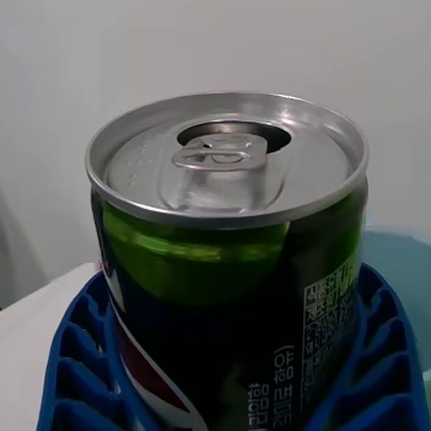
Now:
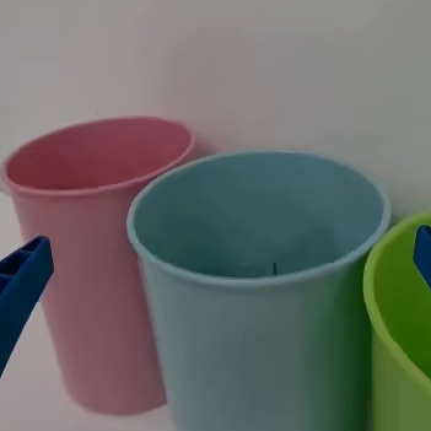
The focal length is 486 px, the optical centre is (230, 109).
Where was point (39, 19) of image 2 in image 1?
[128, 102]
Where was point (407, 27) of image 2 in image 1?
out of view
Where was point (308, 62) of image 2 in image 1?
[384, 135]
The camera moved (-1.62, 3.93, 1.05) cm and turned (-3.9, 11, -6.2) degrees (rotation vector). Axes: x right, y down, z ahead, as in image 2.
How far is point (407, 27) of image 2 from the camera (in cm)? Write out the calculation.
In image 1: out of view, so can't triangulate
Depth by eye ≈ 31.3 cm
